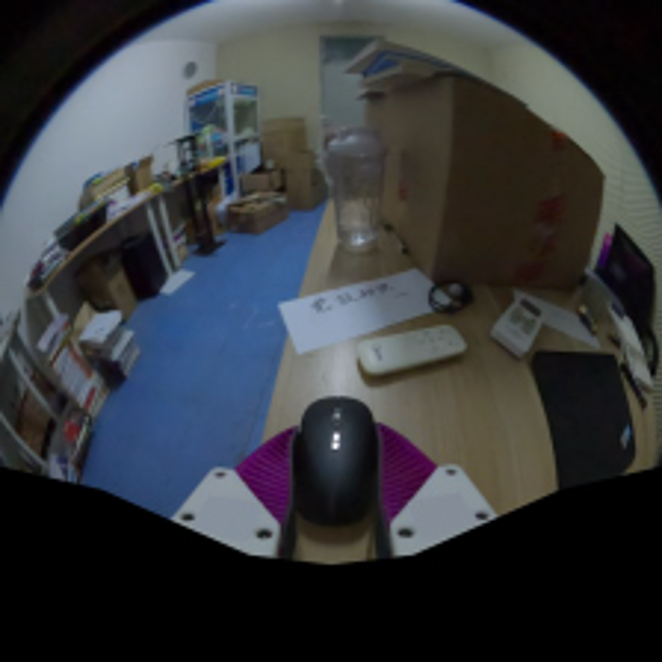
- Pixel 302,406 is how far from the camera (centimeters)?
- roughly 21.9 centimeters
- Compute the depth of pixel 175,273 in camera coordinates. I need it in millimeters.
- roughly 1834 millimeters
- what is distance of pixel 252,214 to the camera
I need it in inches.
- roughly 84.2 inches
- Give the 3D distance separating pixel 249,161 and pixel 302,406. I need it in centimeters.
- roughly 324.0 centimeters
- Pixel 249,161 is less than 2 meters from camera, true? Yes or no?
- no
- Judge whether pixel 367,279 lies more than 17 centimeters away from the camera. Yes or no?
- yes
